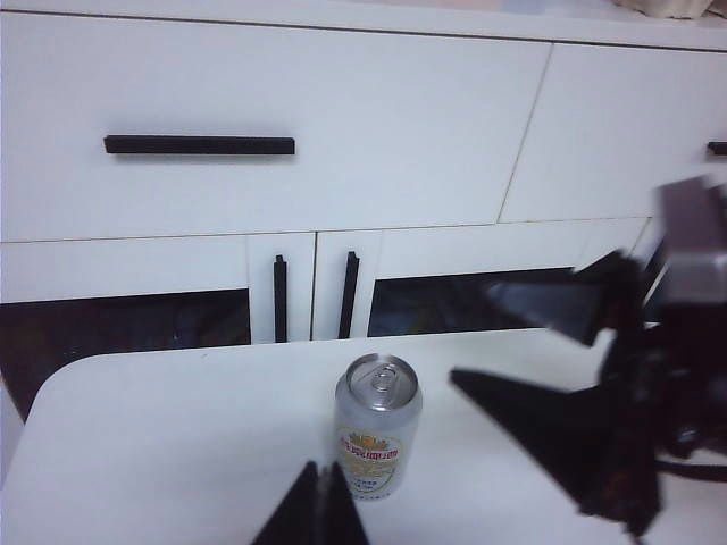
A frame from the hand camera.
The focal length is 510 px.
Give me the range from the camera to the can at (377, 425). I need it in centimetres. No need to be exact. approx. 36 cm
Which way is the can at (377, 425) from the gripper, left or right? right
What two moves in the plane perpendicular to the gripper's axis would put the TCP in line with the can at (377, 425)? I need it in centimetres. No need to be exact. 1 cm to the right, 19 cm down
